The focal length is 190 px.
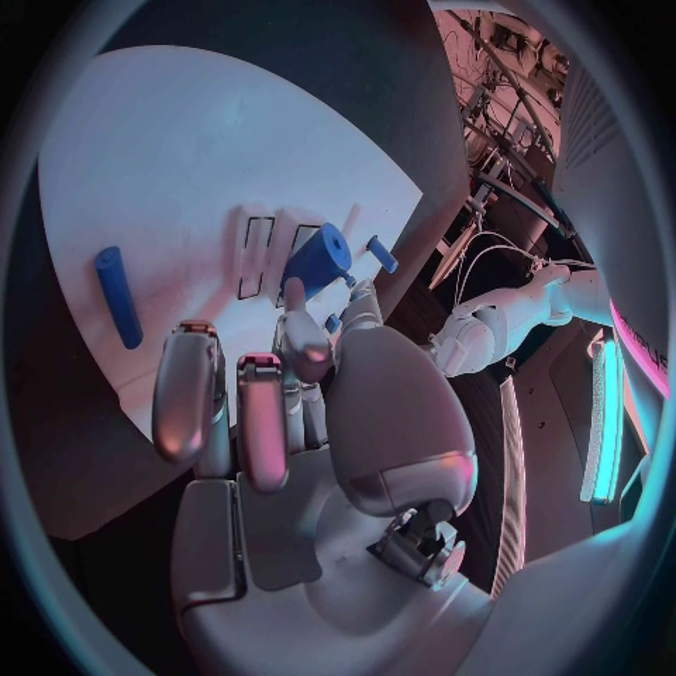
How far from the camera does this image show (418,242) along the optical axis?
417 millimetres

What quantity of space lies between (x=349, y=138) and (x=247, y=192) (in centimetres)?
8.6

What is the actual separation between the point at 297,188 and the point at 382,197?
121 mm

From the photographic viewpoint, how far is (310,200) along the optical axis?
13.3cm

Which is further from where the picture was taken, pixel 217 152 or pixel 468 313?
pixel 468 313

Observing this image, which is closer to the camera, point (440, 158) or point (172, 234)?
point (172, 234)

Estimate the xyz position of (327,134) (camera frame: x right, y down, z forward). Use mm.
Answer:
(-4, -112, 102)

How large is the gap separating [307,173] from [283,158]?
0.076 feet

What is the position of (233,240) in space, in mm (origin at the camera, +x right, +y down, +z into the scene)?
(-66, -51, 109)

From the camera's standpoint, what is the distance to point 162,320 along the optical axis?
9.8cm

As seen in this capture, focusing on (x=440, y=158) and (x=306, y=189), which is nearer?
(x=306, y=189)

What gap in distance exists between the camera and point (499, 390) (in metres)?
2.133

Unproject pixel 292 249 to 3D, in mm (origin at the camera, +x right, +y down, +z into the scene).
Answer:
(-30, -51, 131)

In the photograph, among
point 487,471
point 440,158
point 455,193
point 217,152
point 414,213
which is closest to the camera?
point 217,152

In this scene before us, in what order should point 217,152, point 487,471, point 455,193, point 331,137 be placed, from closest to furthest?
point 217,152
point 331,137
point 455,193
point 487,471

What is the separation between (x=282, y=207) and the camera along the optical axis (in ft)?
0.392

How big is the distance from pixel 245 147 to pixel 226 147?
1.1cm

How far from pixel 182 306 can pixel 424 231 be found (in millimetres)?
469

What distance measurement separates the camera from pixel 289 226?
0.119 metres

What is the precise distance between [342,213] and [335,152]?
0.053 metres

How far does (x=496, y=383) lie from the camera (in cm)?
217.0

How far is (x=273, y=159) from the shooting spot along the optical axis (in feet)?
0.302

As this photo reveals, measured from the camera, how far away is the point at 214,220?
9.1 cm
